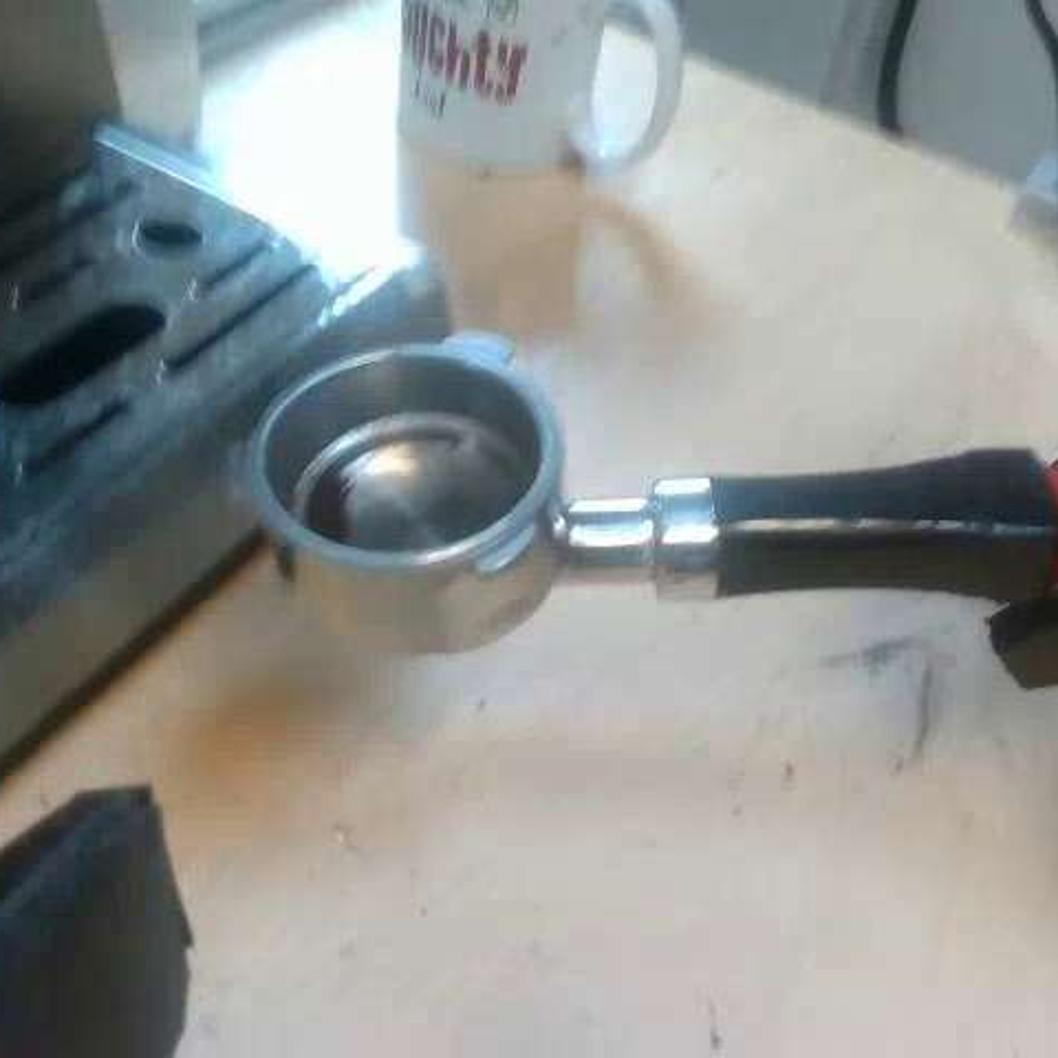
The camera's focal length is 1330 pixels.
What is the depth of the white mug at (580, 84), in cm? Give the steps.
True span ≈ 11.6 cm
Endpoints: (400, 84), (679, 84)
Apparent span = 679 - 400 = 279 px
Depth = focal length · true span / apparent span = 1330 · 11.6 / 279 = 55.3 cm
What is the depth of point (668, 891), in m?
0.331
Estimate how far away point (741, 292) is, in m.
0.521
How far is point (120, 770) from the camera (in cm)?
32.8
